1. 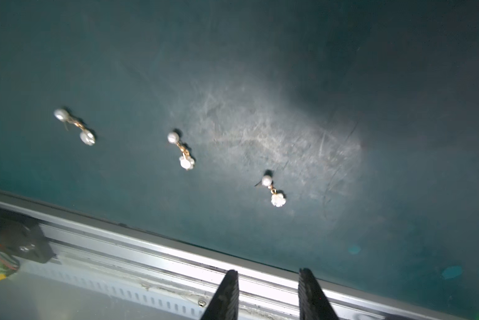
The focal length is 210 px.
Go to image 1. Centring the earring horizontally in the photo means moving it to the right.
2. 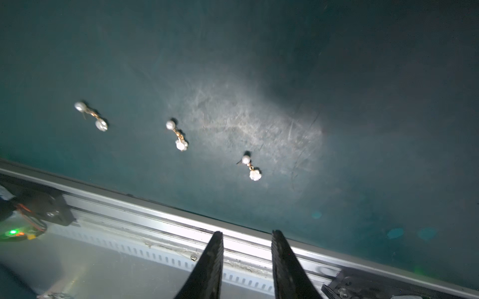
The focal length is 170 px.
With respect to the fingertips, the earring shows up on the left side of the frame.
